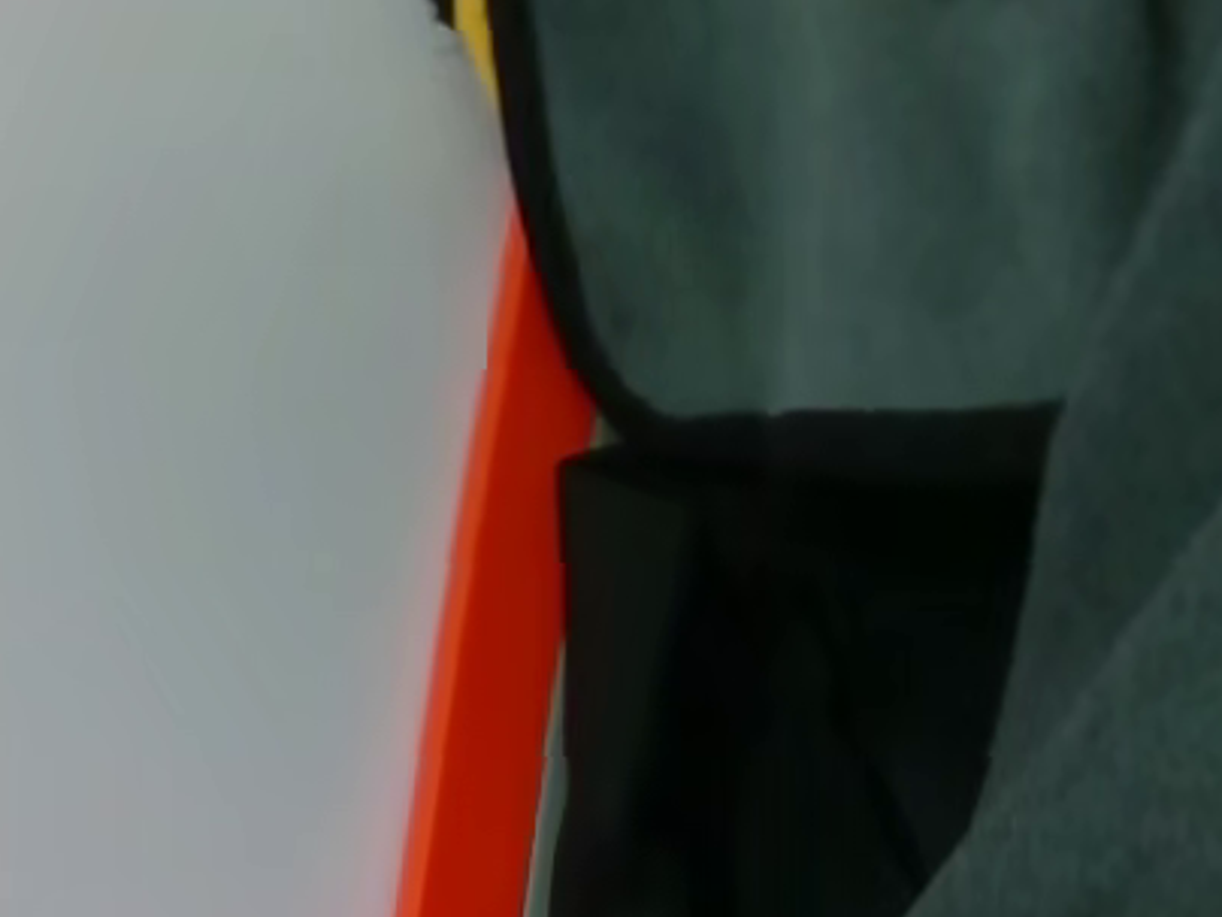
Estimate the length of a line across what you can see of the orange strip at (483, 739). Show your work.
Actual size ~ 2.3 cm
Edge pixels: (424, 732), (544, 747)
Size in pixels = sqrt((544 - 424)**2 + (747 - 732)**2) = 121 px
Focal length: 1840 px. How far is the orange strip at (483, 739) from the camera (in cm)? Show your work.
Distance from the camera = focal length * actual size / size in pixels = 1840 * 2.3 / 121 = 35.0 cm
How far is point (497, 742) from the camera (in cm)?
33.6
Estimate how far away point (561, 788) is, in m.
0.339
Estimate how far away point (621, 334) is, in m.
0.344
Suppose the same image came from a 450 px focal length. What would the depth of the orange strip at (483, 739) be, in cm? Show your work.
Distance from the camera = focal length * actual size / size in pixels = 450 * 2.3 / 121 = 8.6 cm
